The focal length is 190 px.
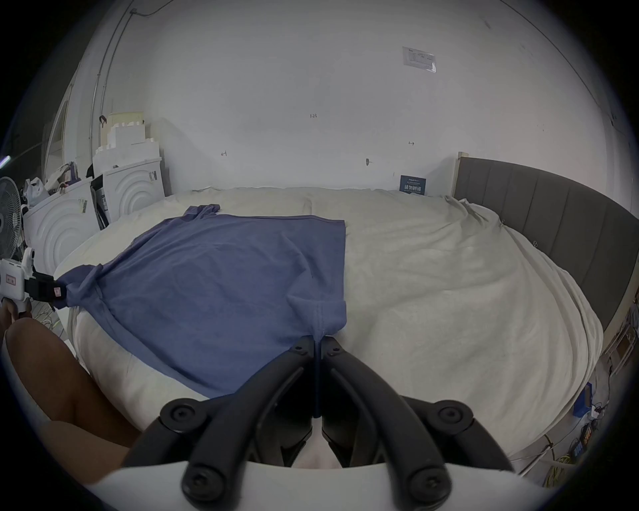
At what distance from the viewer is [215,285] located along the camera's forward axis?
0.906 feet

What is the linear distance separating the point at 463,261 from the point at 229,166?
55.17 inches

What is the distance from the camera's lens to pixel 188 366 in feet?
0.502

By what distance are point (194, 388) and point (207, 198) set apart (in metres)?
0.974

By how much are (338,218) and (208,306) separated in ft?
1.362

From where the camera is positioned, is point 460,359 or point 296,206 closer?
point 460,359

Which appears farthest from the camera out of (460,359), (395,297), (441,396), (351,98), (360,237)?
(351,98)

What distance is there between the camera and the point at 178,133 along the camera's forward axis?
3.357 ft

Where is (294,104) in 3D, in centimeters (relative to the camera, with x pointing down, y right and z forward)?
(-92.4, -15.3, 91.3)

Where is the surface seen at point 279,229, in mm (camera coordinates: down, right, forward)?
(-63, -96, 444)

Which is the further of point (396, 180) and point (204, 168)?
point (204, 168)

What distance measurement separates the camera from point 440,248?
1.273 feet

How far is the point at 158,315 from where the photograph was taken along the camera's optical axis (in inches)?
7.92

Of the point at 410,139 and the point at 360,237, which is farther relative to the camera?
the point at 410,139

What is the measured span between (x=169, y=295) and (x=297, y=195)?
2.259ft

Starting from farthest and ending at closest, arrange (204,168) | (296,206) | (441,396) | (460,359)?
(204,168)
(296,206)
(460,359)
(441,396)

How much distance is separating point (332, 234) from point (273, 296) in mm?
222

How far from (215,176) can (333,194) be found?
3.114 feet

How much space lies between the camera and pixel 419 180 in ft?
3.425

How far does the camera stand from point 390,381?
153mm

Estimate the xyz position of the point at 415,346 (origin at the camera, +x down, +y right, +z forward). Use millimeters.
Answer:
(105, 110, 184)

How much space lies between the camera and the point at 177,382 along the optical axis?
13.9 cm

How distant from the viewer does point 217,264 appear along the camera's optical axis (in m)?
0.320
